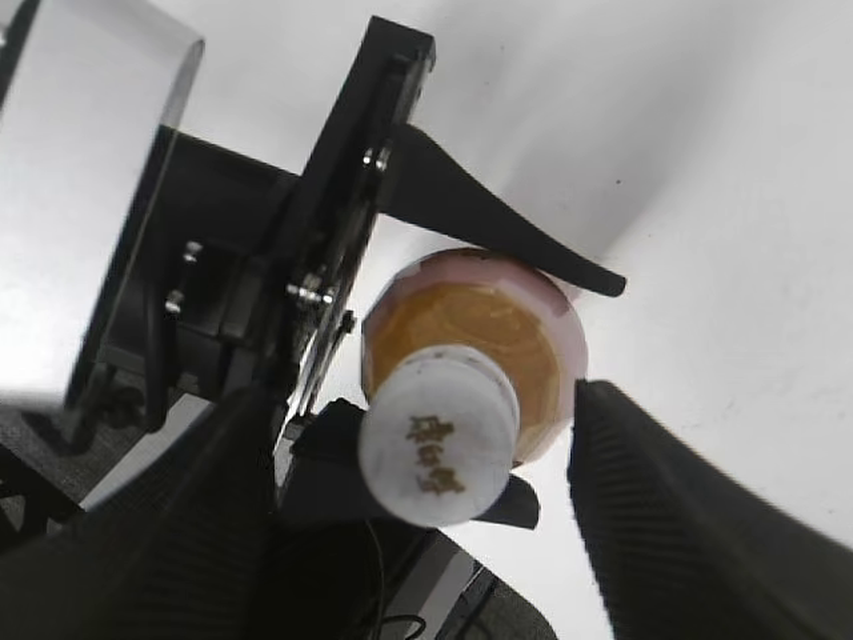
Fingertips to the ribbed white cap, what's the distance?
1.0 centimeters.
